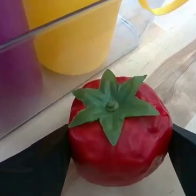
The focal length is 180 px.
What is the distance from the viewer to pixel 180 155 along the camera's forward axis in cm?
8.6

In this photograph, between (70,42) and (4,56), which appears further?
(70,42)

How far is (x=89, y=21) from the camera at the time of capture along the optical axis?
0.374ft

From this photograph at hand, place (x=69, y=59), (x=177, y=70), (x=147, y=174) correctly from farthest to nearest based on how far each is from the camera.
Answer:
(x=177, y=70)
(x=69, y=59)
(x=147, y=174)

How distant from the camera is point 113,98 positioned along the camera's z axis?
3.60 inches

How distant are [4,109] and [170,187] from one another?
132 mm

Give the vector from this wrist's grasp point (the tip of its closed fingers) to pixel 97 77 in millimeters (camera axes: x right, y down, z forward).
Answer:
(-14, -40, 60)

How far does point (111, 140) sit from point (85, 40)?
80 mm

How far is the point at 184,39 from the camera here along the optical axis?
0.702ft

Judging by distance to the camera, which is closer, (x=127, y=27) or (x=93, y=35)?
(x=93, y=35)

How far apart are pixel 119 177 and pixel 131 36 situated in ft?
0.54

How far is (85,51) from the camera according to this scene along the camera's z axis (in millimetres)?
138

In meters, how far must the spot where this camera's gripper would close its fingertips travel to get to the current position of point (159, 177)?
0.06

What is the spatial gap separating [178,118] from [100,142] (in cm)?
10.7

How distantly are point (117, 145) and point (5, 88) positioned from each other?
74mm

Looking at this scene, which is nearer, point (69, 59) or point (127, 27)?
point (69, 59)

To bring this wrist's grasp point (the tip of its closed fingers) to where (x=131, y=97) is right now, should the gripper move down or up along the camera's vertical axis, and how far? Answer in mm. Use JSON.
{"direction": "up", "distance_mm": 20}

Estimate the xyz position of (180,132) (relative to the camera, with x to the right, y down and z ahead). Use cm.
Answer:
(4.3, 1.8, 8.9)

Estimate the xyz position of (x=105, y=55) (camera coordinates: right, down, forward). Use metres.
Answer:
(0.007, -0.040, 0.168)

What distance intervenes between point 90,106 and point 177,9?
23.3 cm

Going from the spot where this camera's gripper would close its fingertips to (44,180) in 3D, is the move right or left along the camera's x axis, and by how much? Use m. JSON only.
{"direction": "left", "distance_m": 0.034}

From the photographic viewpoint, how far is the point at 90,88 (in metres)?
0.10

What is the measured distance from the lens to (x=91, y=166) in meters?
0.08

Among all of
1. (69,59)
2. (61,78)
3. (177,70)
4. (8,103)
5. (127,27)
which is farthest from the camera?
(127,27)

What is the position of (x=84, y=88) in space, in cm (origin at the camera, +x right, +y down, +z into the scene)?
(-0.8, -0.5, 10.0)

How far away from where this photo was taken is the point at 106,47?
15.7 cm

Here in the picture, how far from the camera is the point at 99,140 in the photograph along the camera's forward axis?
0.263ft
